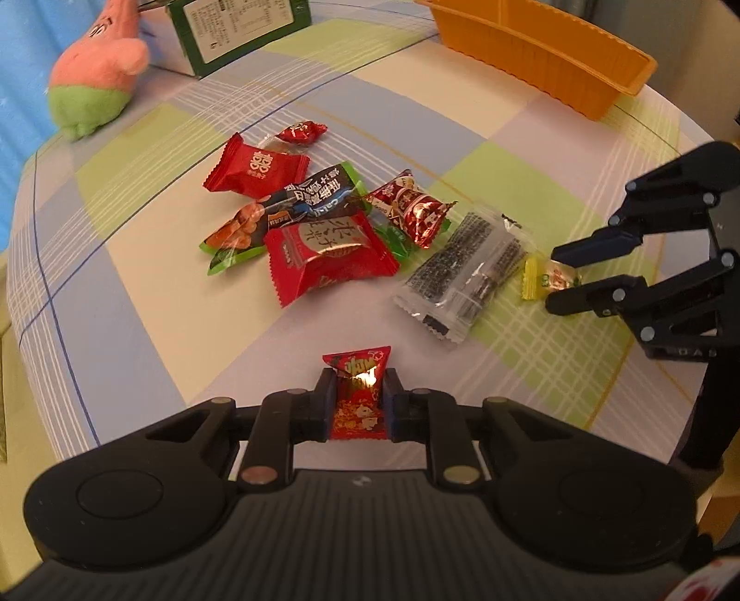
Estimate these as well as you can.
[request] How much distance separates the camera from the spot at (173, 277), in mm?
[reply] Looks like 213mm.
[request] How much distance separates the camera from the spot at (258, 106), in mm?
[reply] Looks like 299mm.
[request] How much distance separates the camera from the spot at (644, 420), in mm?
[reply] Looks like 146mm.
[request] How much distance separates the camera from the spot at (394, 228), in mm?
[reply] Looks like 198mm.
